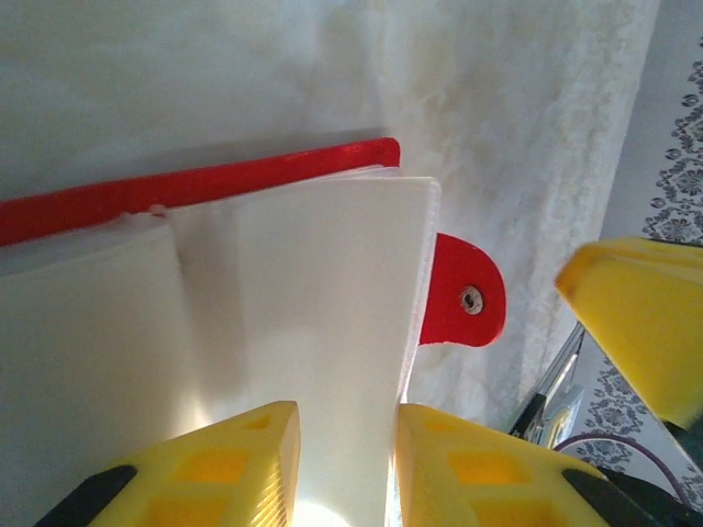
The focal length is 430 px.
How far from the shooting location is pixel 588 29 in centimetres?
26.0

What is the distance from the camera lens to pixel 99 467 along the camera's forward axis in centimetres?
7.8

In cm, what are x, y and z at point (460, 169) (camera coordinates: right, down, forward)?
(4.8, -4.0, 17.7)

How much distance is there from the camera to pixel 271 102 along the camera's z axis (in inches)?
3.75

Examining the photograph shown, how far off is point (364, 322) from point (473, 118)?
101 millimetres

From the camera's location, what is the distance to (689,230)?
507 mm

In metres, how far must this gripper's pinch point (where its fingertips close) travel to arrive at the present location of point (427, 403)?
0.136

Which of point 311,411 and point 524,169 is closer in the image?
point 311,411

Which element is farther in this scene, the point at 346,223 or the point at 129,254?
the point at 346,223

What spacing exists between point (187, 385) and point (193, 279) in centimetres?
2.4

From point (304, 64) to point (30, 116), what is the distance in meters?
0.058

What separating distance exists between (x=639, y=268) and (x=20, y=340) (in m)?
0.127

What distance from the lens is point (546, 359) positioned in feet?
1.488

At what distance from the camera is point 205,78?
0.082m

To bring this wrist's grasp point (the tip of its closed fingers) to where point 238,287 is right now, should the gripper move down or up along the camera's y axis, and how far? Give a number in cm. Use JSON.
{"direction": "up", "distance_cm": 3.0}

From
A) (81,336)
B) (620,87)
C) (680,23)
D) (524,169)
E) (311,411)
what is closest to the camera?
(81,336)

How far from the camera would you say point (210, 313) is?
0.096 metres

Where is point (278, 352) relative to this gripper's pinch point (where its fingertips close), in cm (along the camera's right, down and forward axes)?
(-1.9, -1.1, 2.3)

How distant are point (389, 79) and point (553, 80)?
15.8cm

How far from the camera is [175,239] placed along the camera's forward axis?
82mm

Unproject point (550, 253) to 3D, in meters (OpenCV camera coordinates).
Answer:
(0.163, -0.011, 0.339)

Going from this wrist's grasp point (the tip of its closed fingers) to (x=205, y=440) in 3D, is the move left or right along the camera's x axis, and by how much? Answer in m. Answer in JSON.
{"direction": "left", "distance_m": 0.024}

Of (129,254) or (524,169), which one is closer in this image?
(129,254)

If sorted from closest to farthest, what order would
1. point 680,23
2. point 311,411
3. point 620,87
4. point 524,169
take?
point 311,411, point 524,169, point 620,87, point 680,23

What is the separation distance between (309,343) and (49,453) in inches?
2.60

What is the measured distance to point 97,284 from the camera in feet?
0.232

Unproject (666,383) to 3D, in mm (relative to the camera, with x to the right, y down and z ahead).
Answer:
(73, 26, 96)
